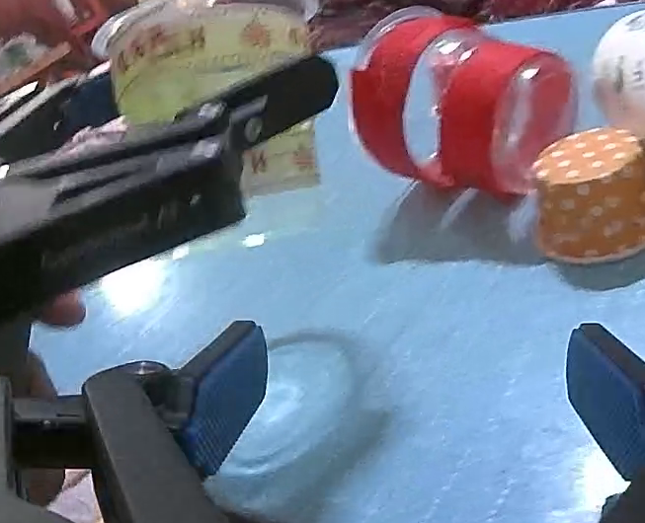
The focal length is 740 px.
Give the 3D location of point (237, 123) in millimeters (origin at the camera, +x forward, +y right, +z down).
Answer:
(183, -22, -34)

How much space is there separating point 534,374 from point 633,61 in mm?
108

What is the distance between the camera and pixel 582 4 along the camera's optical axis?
1240 mm

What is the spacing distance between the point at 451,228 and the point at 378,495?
129 mm

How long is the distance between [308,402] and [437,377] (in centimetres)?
4.2

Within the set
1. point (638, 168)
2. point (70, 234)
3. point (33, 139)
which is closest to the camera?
point (70, 234)

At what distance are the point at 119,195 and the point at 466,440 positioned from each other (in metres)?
0.109

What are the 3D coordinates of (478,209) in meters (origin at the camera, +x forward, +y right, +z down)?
(0.289, 0.062, -0.020)

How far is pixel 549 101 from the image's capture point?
0.848 feet

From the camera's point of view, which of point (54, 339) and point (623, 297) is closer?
point (623, 297)

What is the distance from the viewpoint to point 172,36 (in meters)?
0.208

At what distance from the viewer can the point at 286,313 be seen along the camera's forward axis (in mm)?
283

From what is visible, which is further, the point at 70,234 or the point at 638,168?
the point at 638,168

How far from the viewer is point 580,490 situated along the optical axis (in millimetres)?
162

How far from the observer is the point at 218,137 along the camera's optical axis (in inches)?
6.80

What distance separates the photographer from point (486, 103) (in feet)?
0.829

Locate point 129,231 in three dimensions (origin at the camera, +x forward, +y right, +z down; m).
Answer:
(0.161, -0.043, -0.006)

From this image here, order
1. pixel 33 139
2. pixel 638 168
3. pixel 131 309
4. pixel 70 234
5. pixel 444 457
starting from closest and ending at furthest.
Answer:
pixel 70 234 → pixel 444 457 → pixel 638 168 → pixel 33 139 → pixel 131 309

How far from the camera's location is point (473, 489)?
0.177 m

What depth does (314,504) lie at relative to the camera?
195 millimetres

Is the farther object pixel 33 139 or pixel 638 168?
pixel 33 139

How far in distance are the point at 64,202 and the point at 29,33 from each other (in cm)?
332.9

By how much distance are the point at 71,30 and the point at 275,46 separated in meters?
3.459
